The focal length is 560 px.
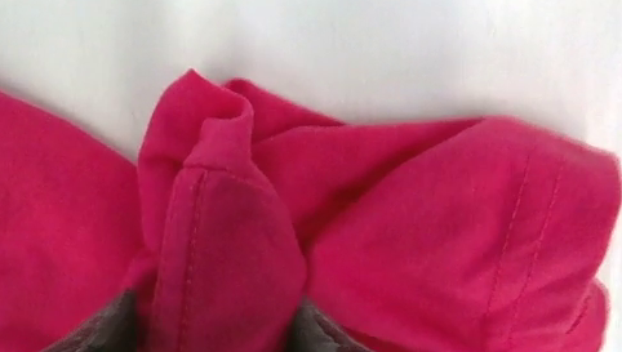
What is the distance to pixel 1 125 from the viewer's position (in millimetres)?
148

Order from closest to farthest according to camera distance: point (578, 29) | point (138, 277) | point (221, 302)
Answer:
point (221, 302), point (138, 277), point (578, 29)

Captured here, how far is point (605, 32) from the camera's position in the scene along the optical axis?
179 mm

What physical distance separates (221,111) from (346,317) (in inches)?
2.47

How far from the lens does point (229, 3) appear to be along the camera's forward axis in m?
0.162

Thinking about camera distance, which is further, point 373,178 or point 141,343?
point 373,178

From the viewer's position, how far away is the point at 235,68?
0.163m

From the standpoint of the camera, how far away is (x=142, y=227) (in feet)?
0.471

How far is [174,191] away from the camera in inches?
4.99

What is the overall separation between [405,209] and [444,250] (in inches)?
0.57

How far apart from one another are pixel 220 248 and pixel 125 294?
0.097 feet

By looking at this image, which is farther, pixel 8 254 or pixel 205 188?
pixel 8 254

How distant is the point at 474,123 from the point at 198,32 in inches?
3.23

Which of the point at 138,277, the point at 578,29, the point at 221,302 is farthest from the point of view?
the point at 578,29

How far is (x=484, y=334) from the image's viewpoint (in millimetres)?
156

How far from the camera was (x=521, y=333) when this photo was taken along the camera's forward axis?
0.159m

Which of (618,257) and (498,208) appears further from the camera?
(618,257)

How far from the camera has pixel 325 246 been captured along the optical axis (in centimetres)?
15.0

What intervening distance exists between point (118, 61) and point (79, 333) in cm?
8.4

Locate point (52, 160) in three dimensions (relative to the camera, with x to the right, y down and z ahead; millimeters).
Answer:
(-74, -5, 151)

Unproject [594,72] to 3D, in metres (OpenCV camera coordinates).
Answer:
(0.081, -0.029, 0.179)

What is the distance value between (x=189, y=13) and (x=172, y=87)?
1.09 inches

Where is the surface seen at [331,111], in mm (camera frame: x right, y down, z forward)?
(5, -19, 168)
